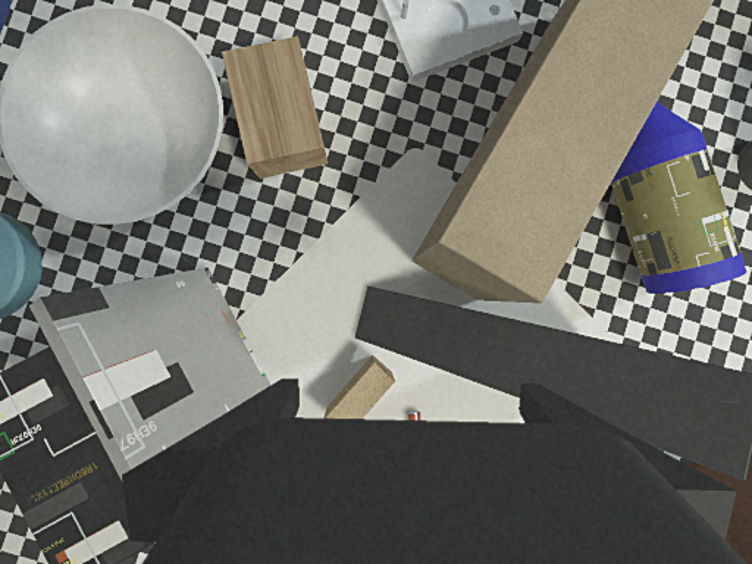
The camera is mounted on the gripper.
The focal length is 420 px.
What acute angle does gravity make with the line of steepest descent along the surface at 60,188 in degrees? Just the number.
34
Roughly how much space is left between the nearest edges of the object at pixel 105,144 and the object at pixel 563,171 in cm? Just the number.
16.4
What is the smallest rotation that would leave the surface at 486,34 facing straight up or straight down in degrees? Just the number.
0
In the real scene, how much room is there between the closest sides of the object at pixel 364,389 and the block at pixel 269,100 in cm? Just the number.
16.3
